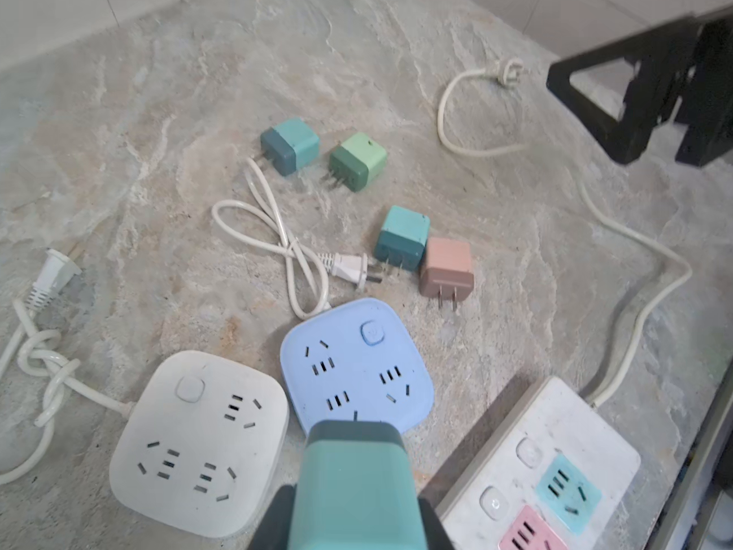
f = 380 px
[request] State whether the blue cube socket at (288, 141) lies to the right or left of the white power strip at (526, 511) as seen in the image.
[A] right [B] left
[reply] B
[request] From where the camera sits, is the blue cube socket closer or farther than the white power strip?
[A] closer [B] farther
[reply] B
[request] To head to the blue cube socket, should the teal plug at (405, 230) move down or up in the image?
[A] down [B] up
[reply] B
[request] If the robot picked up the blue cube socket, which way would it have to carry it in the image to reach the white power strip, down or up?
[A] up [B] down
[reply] B
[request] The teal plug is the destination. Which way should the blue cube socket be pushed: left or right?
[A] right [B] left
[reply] A
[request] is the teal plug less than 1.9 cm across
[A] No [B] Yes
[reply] A
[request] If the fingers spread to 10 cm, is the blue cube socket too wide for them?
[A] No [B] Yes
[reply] A
